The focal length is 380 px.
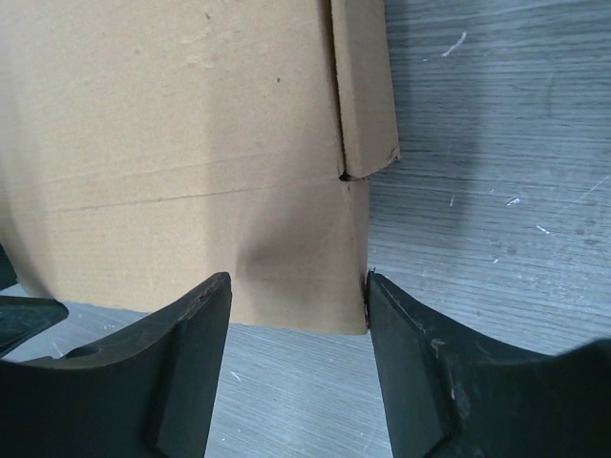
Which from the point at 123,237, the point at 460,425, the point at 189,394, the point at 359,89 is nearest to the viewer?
the point at 460,425

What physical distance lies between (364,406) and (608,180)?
17.4 centimetres

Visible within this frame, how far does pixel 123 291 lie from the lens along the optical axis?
196 mm

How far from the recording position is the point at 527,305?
17.4 cm

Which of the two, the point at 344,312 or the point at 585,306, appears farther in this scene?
the point at 585,306

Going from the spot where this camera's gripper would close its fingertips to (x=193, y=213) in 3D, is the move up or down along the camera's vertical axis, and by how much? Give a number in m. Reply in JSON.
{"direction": "up", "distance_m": 0.026}

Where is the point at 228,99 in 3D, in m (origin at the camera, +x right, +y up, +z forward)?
(-0.027, 0.050, 0.140)

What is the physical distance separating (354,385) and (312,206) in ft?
0.471

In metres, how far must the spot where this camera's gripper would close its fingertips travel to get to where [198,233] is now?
0.046

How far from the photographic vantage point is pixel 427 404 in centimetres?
7.6

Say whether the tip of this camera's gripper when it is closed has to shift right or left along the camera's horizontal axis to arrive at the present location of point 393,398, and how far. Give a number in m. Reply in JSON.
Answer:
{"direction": "right", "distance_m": 0.029}

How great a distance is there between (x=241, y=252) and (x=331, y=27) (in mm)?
87

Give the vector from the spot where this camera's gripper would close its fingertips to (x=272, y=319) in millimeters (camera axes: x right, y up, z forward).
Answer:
(-9, -17, 3)

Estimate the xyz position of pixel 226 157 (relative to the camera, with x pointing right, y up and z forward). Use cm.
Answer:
(-2.9, 2.9, 14.5)

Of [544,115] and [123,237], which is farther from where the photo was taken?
[123,237]

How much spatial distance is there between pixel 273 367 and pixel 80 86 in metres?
0.200

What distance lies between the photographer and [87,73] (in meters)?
0.173

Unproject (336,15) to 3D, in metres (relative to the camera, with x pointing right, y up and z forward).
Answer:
(0.012, 0.071, 0.121)

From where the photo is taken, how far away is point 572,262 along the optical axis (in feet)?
0.530

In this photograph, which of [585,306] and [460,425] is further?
[585,306]

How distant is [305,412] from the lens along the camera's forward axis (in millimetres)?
254

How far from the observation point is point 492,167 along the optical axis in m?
0.165

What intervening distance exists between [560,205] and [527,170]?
0.066ft

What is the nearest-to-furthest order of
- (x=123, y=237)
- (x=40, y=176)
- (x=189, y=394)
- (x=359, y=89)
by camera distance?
(x=189, y=394) < (x=359, y=89) < (x=123, y=237) < (x=40, y=176)

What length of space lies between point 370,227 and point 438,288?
0.152ft

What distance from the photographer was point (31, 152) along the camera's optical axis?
0.205 m

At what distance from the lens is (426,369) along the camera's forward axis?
0.077 metres
